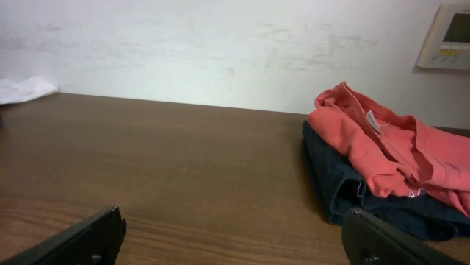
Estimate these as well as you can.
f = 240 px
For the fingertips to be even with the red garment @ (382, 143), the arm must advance 22.3 cm.
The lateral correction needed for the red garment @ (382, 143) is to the right.
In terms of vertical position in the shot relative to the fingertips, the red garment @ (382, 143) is further up.
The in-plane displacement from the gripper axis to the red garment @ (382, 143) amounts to 20.7 cm right and 8.1 cm down.
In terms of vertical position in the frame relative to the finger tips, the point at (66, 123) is further up.
